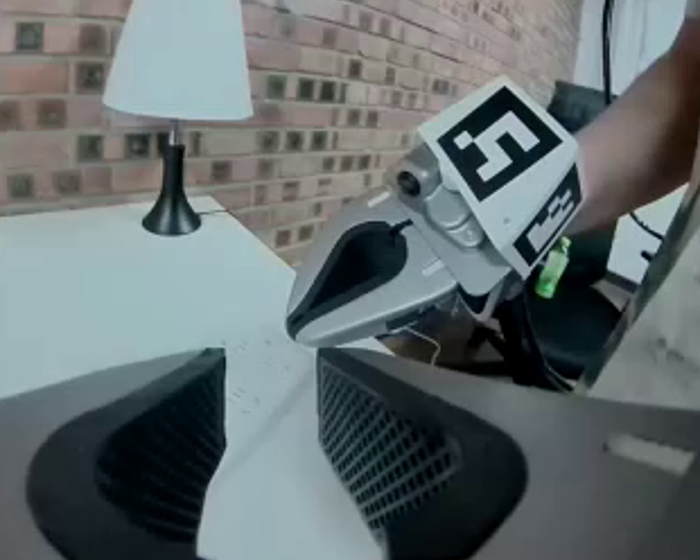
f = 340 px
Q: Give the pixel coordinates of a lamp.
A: x=175, y=91
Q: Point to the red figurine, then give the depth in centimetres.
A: I can't find the red figurine in this picture.
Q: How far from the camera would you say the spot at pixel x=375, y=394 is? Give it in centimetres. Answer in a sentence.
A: That's 8.3 cm.
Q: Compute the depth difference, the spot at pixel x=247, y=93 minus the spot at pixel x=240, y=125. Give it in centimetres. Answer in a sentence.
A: That's about -16.8 cm.
